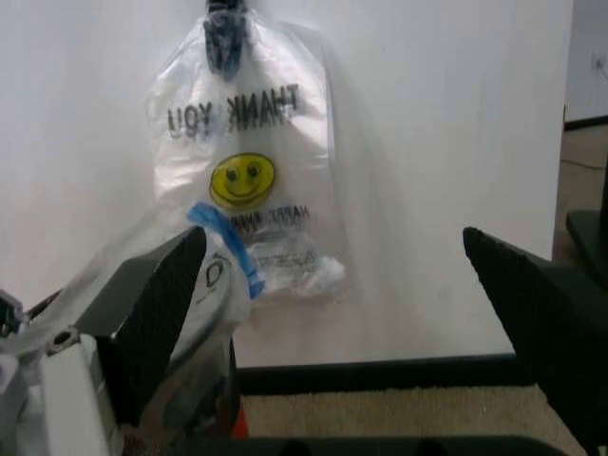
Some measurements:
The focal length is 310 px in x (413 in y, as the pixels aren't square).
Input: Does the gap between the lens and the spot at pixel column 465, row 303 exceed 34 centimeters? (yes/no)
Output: Yes.
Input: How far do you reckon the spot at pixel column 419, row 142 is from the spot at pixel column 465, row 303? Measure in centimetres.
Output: 24.3 centimeters.
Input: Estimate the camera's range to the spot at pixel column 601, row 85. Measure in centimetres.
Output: 204.8 centimeters.
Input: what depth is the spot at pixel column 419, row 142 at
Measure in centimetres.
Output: 51.0 centimeters.
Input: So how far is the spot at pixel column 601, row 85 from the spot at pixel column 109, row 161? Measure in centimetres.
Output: 287.1 centimeters.
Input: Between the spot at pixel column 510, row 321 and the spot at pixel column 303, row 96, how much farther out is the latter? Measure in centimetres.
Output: 37.2 centimeters.
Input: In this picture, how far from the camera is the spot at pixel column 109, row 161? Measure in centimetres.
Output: 59.6 centimeters.
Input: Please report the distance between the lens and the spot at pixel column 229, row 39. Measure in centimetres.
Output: 47.5 centimeters.
